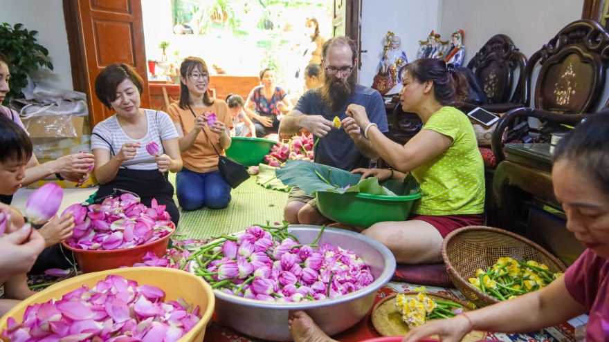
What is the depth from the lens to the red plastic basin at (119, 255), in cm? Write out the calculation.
Edges: (62, 245), (174, 231)
Physical size across the line of sight ≈ 37.6 cm
Size in the image = sqrt((174 - 62)^2 + (245 - 231)^2) = 113 px
Focal length ≈ 360 px
Distance from the camera = focal length * physical size / size in the image = 360 * 37.6 / 113 = 119.8 cm
